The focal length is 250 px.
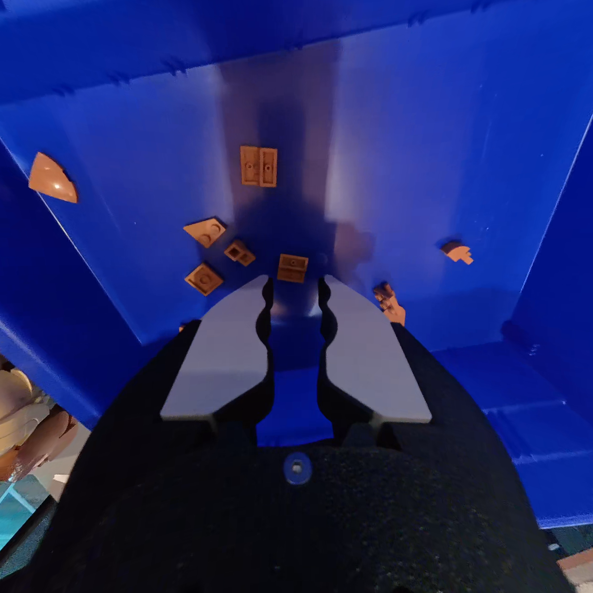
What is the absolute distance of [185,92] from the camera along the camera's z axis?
0.10 meters

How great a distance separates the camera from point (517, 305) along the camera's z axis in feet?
0.56

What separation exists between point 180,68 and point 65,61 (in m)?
0.04

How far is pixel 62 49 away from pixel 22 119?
0.185 ft

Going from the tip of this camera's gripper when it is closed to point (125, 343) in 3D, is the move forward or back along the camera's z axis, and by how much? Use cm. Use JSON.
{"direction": "forward", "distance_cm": 1.9}

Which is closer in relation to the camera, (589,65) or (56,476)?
(589,65)

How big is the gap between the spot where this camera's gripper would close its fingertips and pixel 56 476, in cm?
47.0

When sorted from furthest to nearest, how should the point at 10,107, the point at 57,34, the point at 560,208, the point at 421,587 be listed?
the point at 560,208 > the point at 10,107 > the point at 57,34 > the point at 421,587

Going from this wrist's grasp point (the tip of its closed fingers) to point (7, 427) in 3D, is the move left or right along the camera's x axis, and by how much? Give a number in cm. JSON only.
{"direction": "left", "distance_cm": 13.7}

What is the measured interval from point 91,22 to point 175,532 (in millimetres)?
116

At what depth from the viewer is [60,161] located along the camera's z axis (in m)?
0.11

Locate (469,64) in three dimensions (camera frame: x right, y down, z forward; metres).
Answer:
(0.071, -0.095, 0.102)

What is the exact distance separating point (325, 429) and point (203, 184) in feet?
0.54

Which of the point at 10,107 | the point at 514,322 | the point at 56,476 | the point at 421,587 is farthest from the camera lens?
the point at 56,476

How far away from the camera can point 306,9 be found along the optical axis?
74mm

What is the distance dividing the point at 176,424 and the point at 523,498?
7.6cm

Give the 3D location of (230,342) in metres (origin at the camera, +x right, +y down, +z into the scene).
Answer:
(-0.022, 0.016, 0.084)

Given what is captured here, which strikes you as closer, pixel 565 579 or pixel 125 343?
pixel 565 579

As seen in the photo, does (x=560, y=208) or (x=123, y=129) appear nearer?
(x=123, y=129)

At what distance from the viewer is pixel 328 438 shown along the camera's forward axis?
6.39 inches

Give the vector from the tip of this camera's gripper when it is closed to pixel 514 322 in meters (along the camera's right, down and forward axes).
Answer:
(0.154, 0.028, 0.031)

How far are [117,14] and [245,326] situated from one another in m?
0.09

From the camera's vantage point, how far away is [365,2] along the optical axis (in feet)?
0.25

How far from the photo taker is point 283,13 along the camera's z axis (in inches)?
2.92

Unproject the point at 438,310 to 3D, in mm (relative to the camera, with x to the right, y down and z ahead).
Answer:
(97, 9, 171)

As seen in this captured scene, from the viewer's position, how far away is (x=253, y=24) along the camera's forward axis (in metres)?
0.08

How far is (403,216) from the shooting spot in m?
0.14
